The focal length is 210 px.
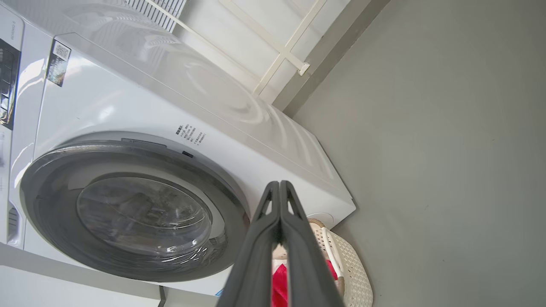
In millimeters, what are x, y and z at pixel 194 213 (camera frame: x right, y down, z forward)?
(-200, 112, 544)

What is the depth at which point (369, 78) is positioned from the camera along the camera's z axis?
82.6 cm

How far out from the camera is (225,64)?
126.7 cm

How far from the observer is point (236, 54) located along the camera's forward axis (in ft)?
4.061

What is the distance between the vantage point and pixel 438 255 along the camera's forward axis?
399mm

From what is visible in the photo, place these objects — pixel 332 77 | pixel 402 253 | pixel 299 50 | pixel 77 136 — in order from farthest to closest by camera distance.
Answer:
1. pixel 299 50
2. pixel 332 77
3. pixel 402 253
4. pixel 77 136

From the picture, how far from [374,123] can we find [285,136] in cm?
31.0

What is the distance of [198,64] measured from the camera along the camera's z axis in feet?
2.113

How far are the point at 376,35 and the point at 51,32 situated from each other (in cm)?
108.4

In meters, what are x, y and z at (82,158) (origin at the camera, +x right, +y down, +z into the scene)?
(-0.326, -0.020, 0.356)

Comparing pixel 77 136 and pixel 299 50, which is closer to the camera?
pixel 77 136

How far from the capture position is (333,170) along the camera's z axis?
0.700 m

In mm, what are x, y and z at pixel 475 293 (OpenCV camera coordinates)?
(341, 206, 331)

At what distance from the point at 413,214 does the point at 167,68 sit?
0.639m

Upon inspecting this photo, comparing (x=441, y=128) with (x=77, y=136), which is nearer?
(x=77, y=136)

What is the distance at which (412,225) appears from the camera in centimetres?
46.3

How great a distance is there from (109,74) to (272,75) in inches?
39.79

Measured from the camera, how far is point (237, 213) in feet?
1.521

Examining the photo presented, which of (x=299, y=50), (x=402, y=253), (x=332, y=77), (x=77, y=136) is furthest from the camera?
(x=299, y=50)

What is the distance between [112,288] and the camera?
57.80 inches

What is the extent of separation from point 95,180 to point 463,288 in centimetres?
71.8

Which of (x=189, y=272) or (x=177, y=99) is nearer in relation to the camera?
(x=177, y=99)

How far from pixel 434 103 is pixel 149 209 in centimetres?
78.9
